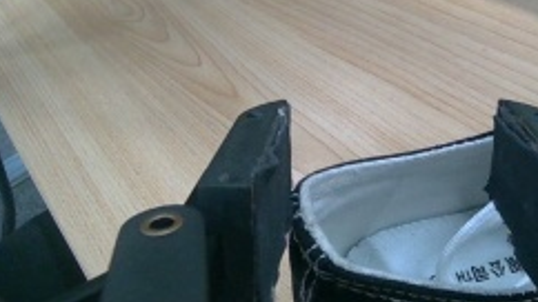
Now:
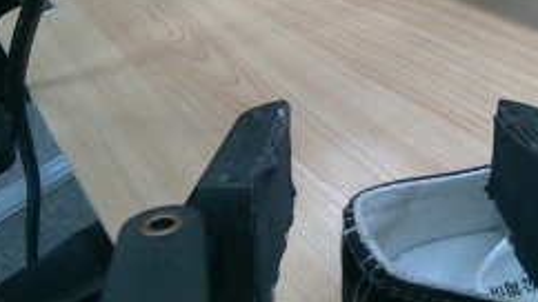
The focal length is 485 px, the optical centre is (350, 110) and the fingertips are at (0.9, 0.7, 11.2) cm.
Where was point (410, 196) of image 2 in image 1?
[365, 178]
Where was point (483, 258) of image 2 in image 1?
[448, 241]
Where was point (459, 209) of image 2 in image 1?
[424, 191]
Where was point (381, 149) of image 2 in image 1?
[348, 131]
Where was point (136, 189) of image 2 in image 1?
[89, 178]
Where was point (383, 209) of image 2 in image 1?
[335, 193]
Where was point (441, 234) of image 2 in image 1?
[405, 217]
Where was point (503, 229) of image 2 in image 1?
[471, 211]
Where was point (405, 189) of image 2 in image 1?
[360, 170]
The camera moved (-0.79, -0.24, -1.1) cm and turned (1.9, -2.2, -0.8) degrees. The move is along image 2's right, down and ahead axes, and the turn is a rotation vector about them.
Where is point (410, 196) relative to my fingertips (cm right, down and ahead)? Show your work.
Match in image 1: (365, 178)
Lens distortion: small
Without the rotation = (365, 178) rotated by (-1.9, 2.2, 0.8) degrees = (383, 195)
Parallax in x = 383 - 410 = -27 px
Pixels from centre = 383 - 350 = 33 px
Depth = (focal length * move right - pixels from centre * move ahead) / parallax = (485 * (-0.79) - 33 * (-1.1)) / (-27) = (-383.15 - (-36.3)) / (-27) = -346.85 / (-27) = 12.8 cm
Right of the camera = (x - centre x) * depth / focal length = (410 - 350) * 12.8 / 485 = 1.6 cm
Down from the camera = (y - centre y) * depth / focal length = (196 - 110) * 12.8 / 485 = 2.3 cm
Offset = (right, down, depth) - fingertips = (1.6, 2.3, 12.8) - (0.9, 0.7, 11.2) = (0.7, 1.6, 1.6) cm
If I closed now, would that point be between the fingertips? no
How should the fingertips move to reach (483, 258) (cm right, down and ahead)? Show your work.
Match in image 1: (448, 241)
Lens distortion: small
Without the rotation = (448, 241) rotated by (-1.9, 2.2, 0.8) degrees = (467, 261)
Parallax in x = 467 - 483 = -16 px
Pixels from centre = 467 - 350 = 117 px
Depth = (focal length * move right - pixels from centre * move ahead) / parallax = (485 * (-0.79) - 117 * (-1.1)) / (-16) = (-383.15 - (-128.7)) / (-16) = -254.45 / (-16) = 15.9 cm
Right of the camera = (x - centre x) * depth / focal length = (483 - 350) * 15.9 / 485 = 4.4 cm
Down from the camera = (y - centre y) * depth / focal length = (258 - 110) * 15.9 / 485 = 4.9 cm
Offset = (right, down, depth) - fingertips = (4.4, 4.9, 15.9) - (0.9, 0.7, 11.2) = (3.5, 4.2, 4.7) cm
If I closed now, would that point be between the fingertips? no
